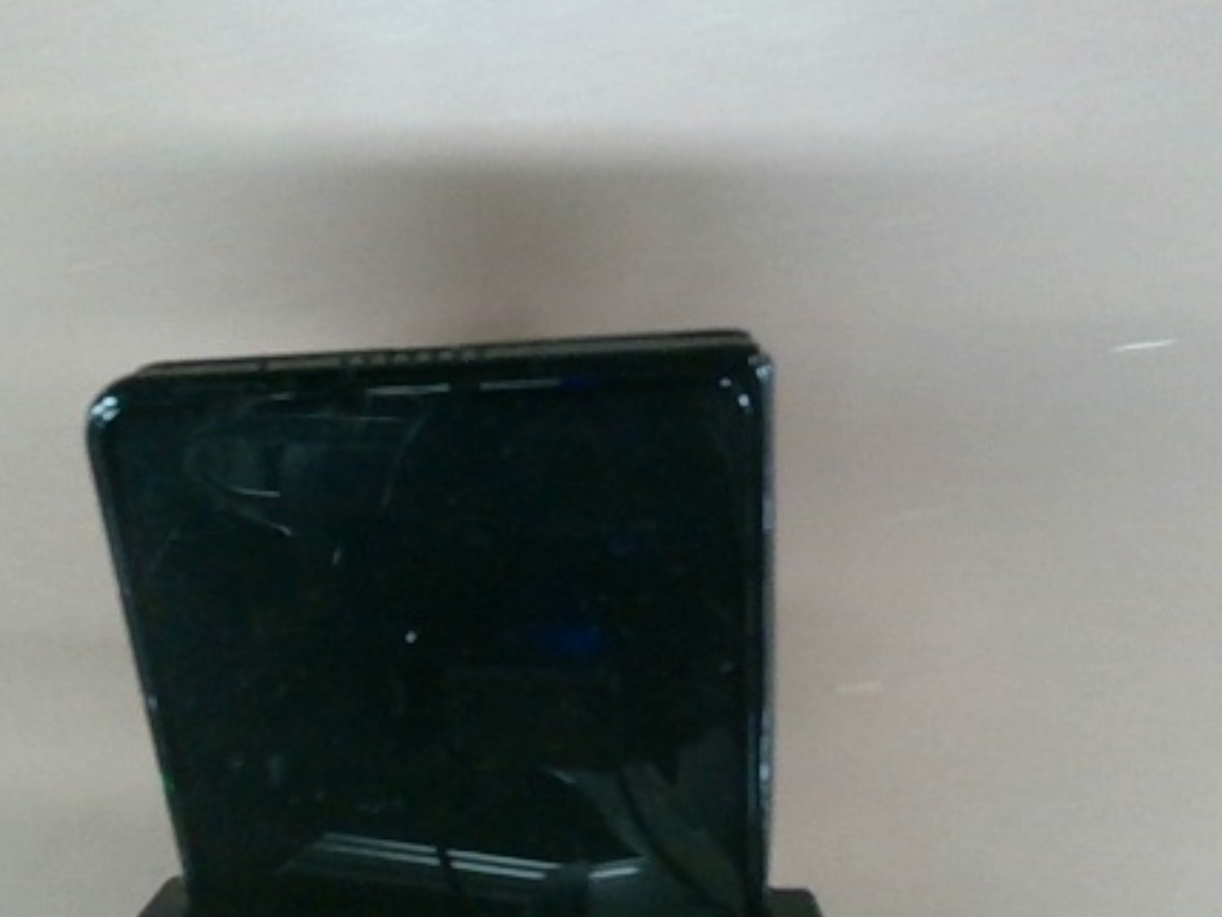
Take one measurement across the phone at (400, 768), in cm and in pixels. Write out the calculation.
Actual size: about 7.0 cm
Endpoints: (161, 768), (769, 768)
Apparent size = 769 - 161 = 608 px
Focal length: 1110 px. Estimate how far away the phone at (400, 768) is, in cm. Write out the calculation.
Depth = focal length * actual size / apparent size = 1110 * 7.0 / 608 = 12.8 cm
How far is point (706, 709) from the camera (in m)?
0.12
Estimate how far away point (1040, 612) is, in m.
0.25
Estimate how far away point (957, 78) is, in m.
0.21
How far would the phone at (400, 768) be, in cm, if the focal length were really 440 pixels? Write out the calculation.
Depth = focal length * actual size / apparent size = 440 * 7.0 / 608 = 5.1 cm
